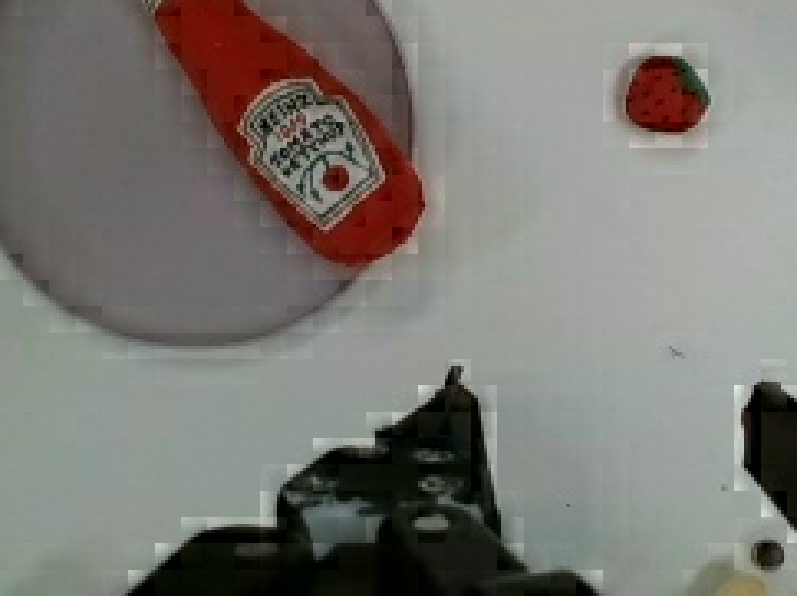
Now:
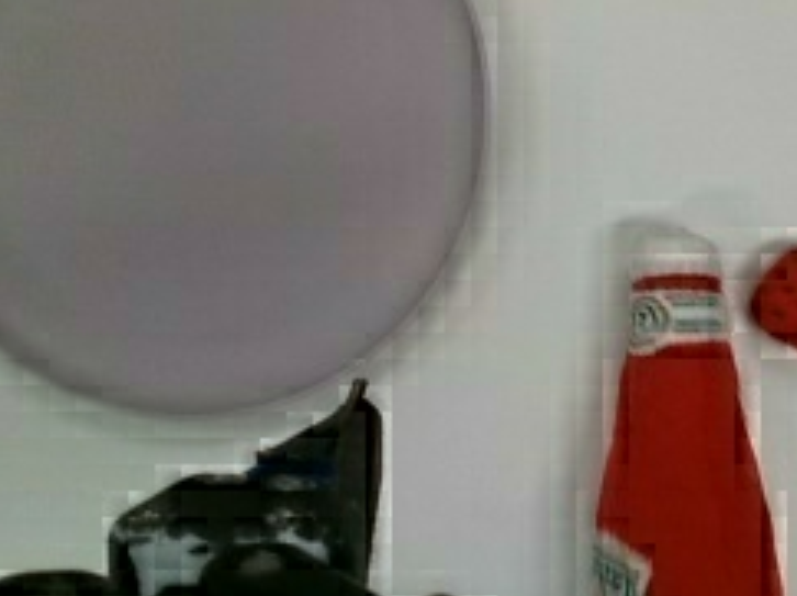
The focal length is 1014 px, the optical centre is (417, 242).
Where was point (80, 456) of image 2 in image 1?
hidden
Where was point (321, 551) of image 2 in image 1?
on the gripper
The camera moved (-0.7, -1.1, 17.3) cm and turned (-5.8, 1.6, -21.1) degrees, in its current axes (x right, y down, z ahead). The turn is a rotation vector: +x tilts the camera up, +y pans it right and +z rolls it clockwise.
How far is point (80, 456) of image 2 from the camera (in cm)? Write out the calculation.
Match in image 1: hidden, so can't triangulate
Depth by eye ≈ 39.2 cm
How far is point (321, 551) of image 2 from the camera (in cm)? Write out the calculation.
Match in image 1: it moves with the camera, so can't triangulate
Depth by eye ≈ 10.7 cm
